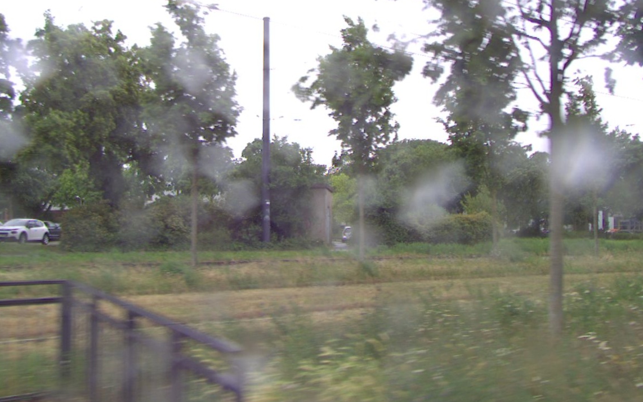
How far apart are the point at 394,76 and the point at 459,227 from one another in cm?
2998

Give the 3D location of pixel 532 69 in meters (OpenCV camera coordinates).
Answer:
(2.03, -1.23, 5.68)

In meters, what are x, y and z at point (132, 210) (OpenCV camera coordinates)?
(-8.70, 0.43, 24.70)

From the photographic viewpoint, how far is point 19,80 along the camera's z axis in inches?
824

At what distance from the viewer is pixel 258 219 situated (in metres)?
28.8

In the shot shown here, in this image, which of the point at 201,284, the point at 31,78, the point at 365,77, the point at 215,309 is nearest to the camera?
the point at 365,77

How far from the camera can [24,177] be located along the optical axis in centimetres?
4402

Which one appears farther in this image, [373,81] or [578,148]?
[578,148]

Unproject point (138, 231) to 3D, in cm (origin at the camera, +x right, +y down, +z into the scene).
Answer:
(-817, 128, 2399)

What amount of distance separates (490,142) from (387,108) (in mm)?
5119

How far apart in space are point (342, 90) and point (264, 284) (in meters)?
6.83

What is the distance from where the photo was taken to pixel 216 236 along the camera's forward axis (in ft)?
85.4

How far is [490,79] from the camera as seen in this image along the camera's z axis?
18.9 ft

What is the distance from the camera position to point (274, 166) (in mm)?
27667

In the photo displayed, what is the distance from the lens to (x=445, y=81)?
19.1ft

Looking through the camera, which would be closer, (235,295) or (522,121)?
(522,121)

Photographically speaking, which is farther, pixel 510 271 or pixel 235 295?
pixel 510 271

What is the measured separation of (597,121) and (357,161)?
11.8 m

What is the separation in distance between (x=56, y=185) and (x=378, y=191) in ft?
151

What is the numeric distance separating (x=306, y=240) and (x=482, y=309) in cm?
2253

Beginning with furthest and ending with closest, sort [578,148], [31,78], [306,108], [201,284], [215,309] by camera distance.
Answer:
[578,148]
[31,78]
[201,284]
[215,309]
[306,108]

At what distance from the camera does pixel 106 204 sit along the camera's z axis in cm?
2399

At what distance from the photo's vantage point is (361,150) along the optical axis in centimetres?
1723
